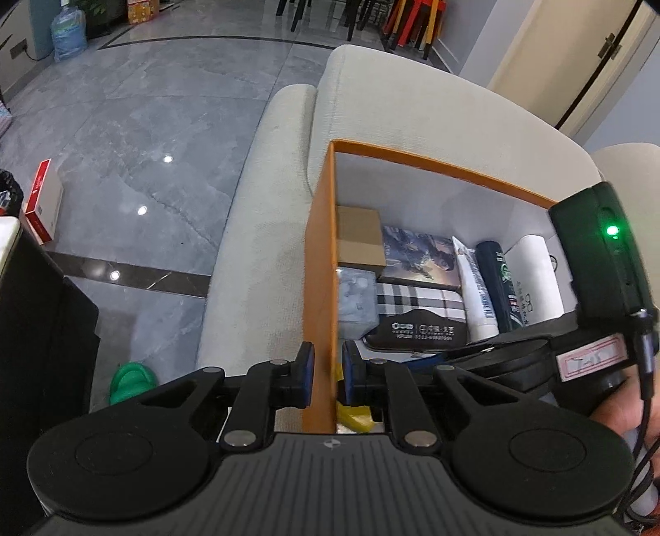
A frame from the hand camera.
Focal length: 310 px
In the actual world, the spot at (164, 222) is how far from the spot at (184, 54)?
I'd say 125.8 centimetres.
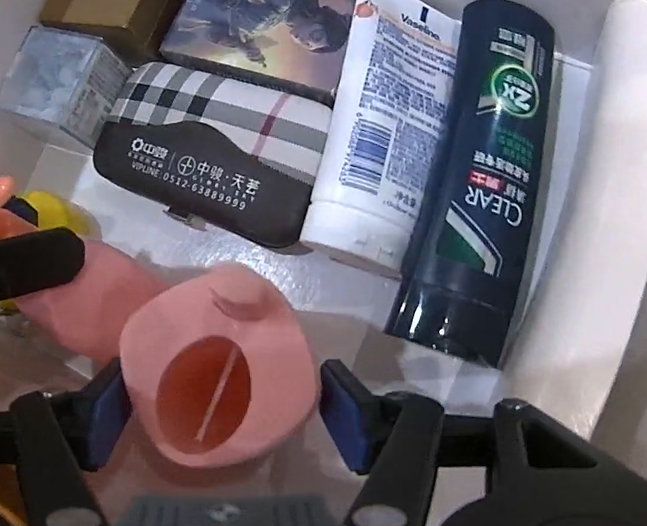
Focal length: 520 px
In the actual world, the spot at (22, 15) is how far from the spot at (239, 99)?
I'd say 11.1 centimetres.
